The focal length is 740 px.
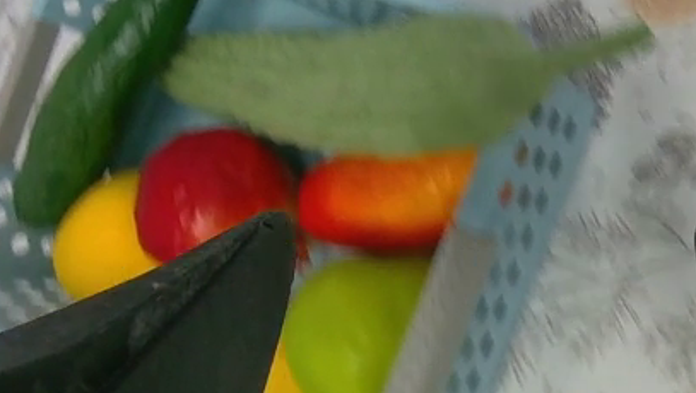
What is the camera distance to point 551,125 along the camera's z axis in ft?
0.839

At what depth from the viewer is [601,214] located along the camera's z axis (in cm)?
28.1

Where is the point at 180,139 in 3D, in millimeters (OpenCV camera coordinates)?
(-72, -26, 350)

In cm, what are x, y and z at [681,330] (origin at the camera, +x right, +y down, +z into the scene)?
(12.1, 5.0, 25.6)

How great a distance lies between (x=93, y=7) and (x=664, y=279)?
32.3 cm

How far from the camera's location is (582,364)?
0.920 feet

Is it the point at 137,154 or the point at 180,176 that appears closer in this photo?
the point at 180,176

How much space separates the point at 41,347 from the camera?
8.9cm

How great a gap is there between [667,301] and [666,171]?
0.049m

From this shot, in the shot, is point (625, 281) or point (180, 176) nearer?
point (625, 281)

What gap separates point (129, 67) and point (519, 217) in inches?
8.30

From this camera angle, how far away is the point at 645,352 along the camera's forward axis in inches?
10.40

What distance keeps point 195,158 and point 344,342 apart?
0.385ft

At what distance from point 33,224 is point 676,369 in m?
0.329

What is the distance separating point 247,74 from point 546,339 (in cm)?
16.9

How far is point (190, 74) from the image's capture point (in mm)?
377

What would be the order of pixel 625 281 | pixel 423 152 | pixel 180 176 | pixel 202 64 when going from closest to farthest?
pixel 423 152
pixel 625 281
pixel 180 176
pixel 202 64

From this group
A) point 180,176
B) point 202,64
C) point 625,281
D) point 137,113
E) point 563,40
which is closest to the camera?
point 625,281

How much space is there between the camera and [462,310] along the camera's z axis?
0.754 ft

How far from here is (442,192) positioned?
27.1cm

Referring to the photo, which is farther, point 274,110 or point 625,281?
point 274,110

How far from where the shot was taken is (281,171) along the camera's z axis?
0.343 metres

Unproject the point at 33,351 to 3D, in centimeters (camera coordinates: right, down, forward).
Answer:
(-3.2, 1.6, 8.8)
